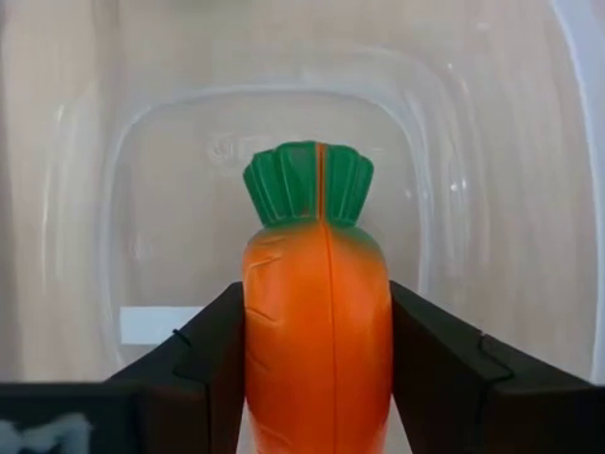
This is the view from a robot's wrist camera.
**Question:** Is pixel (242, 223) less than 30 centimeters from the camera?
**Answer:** Yep.

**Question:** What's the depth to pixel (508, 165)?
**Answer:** 12.8 centimeters.

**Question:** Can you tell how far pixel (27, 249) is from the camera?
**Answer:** 13.5 centimeters.

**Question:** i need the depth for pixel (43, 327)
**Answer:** 13.4 centimeters.

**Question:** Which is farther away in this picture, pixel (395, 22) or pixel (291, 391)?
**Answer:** Pixel (395, 22).

